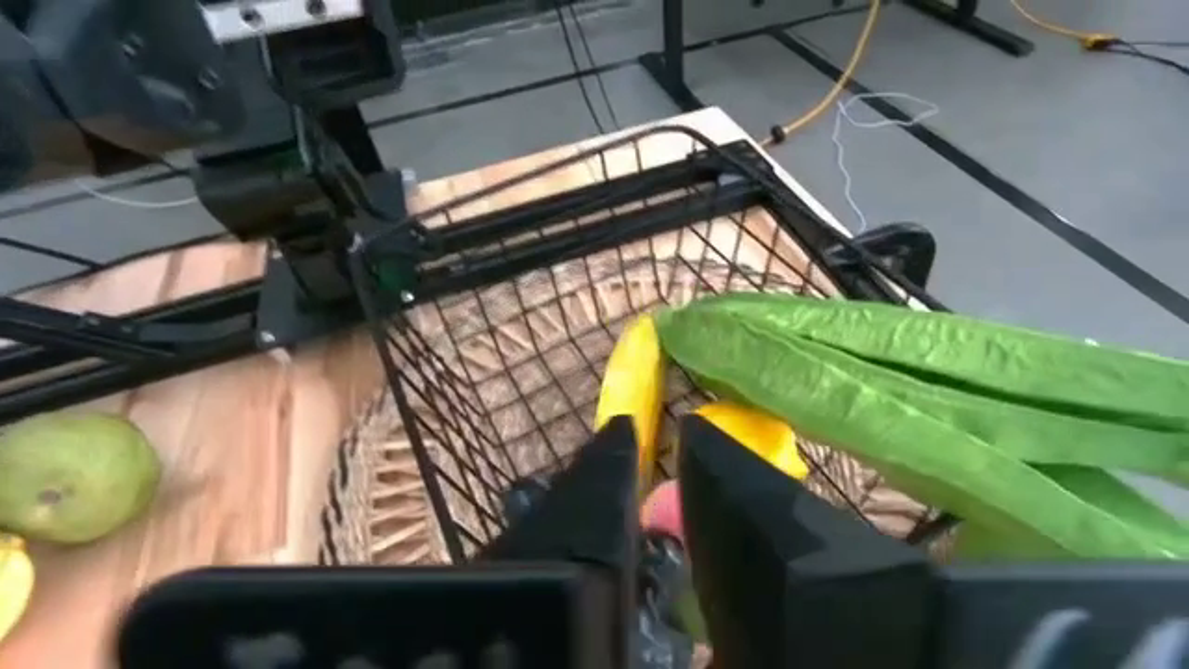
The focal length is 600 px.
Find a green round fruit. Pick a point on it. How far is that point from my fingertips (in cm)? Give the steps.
Where the fingertips would meet: at (665, 438), depth: about 10.9 cm
Green round fruit: at (80, 463), depth: about 33.6 cm
Forward = object depth - fingertip depth = 33.6 - 10.9 = 22.7 cm
Right of the fingertips: about -30.7 cm
Down from the fingertips: about 5.4 cm
Straight-line distance = sqrt(forward^2 + right^2 + down^2) = sqrt(22.7^2 + (-30.7)^2 + 5.4^2) = 38.6 cm
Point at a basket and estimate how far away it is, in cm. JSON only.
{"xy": [506, 288], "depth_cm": 47.6}
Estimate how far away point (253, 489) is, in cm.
38.1
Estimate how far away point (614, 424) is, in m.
0.099
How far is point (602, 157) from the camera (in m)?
0.574
